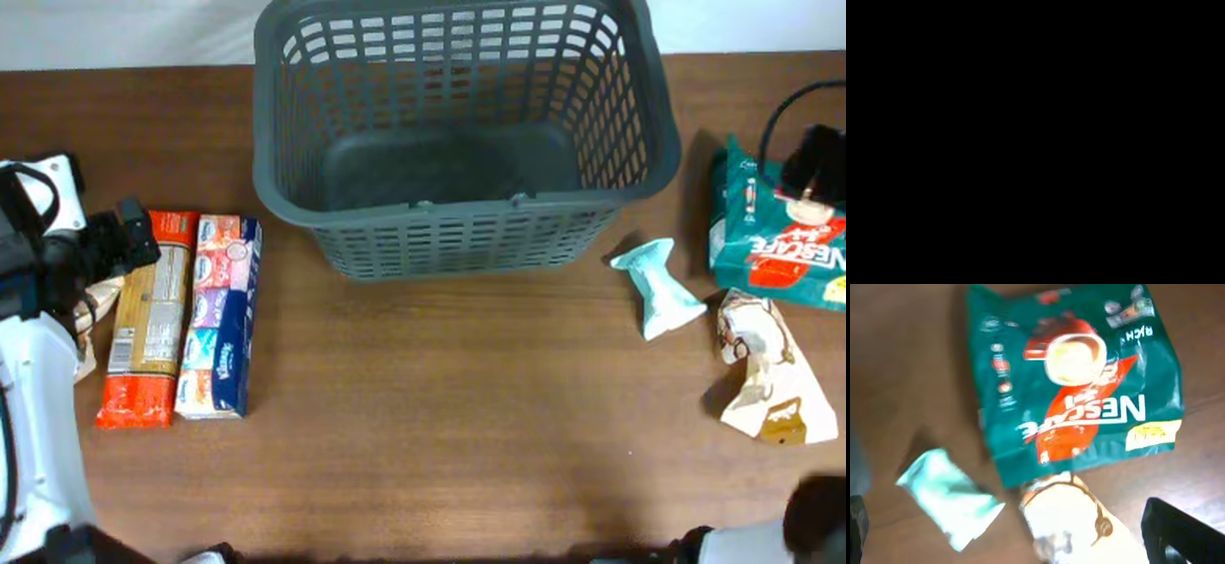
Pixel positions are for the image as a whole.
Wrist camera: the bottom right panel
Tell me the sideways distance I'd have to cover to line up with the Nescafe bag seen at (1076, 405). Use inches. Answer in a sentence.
The off-center distance of the Nescafe bag seen at (1076, 405) from the gripper centerline is 2.7 in right.
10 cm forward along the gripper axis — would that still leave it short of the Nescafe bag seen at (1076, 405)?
yes
